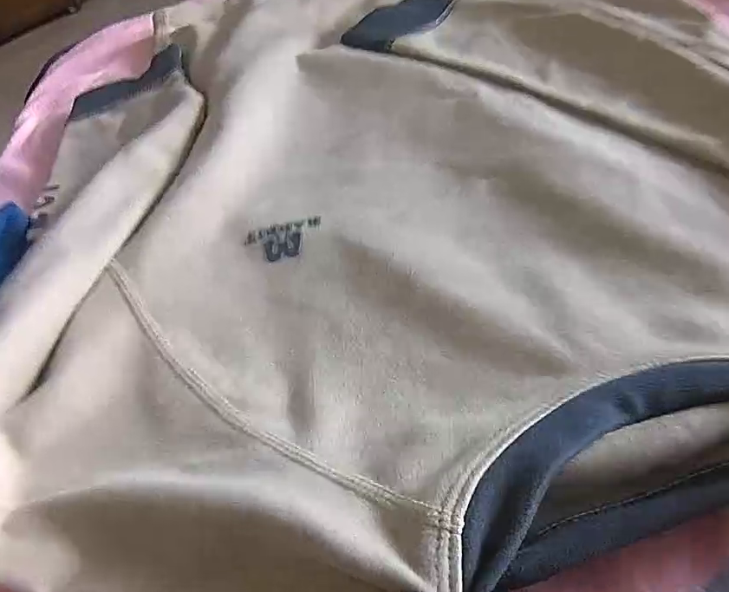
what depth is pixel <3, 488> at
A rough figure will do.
20 centimetres from the camera.

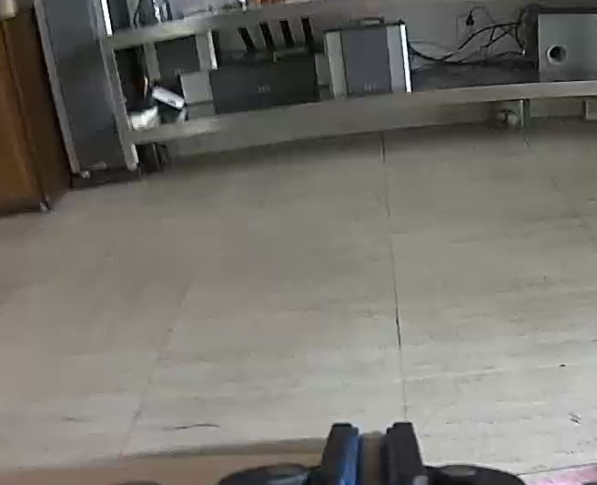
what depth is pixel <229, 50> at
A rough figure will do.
216 centimetres from the camera.

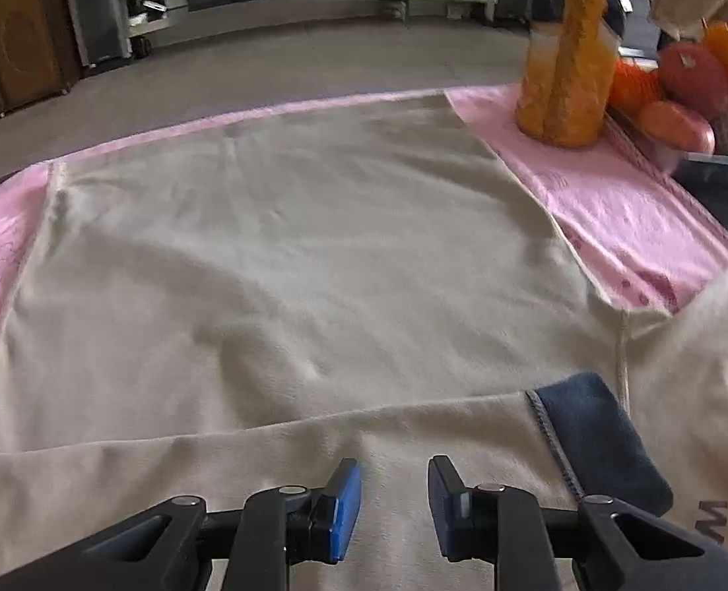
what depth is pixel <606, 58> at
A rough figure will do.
36 centimetres from the camera.

